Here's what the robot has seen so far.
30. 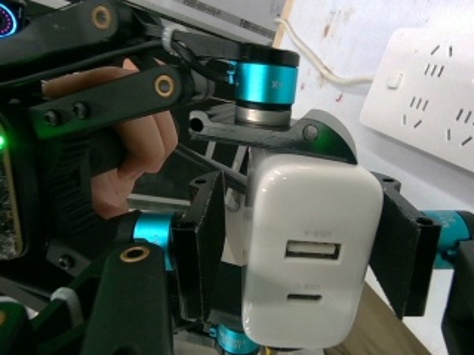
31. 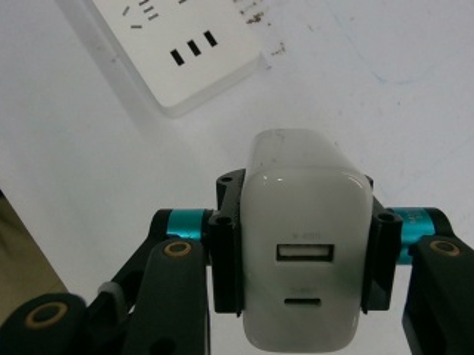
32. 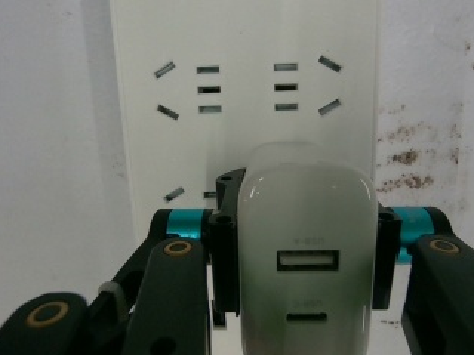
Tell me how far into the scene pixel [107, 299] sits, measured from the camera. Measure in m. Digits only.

0.067

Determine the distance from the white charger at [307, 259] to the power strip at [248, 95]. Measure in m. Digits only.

0.058

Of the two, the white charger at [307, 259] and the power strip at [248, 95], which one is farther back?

power strip

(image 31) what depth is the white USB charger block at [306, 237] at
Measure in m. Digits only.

0.076

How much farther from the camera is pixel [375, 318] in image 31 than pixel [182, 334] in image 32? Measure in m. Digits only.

0.210

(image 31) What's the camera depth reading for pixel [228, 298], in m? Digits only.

0.083

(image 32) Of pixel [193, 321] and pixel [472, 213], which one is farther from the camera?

pixel [472, 213]

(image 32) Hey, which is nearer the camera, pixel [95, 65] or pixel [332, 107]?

pixel [332, 107]

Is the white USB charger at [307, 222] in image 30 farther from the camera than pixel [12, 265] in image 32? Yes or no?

No.

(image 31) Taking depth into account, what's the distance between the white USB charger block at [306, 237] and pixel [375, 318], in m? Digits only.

0.233

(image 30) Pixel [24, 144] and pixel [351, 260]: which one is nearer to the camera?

pixel [351, 260]

